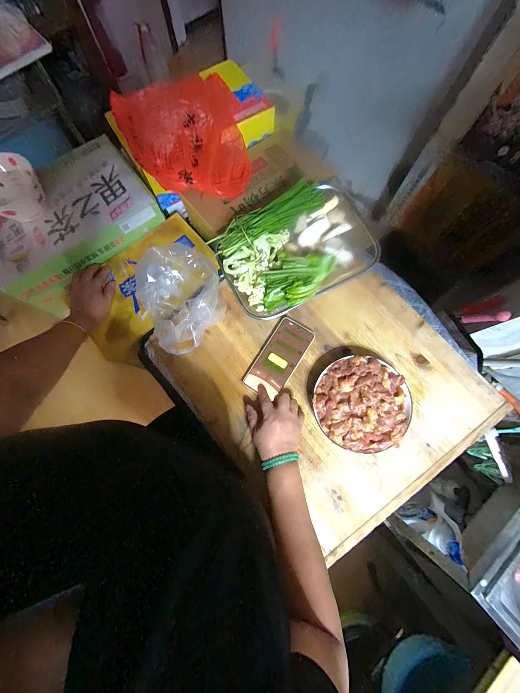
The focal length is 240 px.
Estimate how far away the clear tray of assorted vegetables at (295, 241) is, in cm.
49.6
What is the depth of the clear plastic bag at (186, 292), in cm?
48.0
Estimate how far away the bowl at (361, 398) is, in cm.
44.9
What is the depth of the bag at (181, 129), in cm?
52.2
